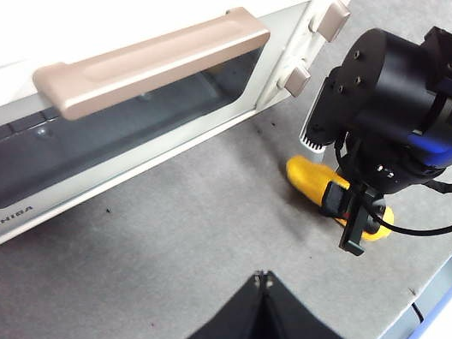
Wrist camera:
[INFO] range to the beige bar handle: 18.0 cm
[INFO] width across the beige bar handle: 2.5 cm
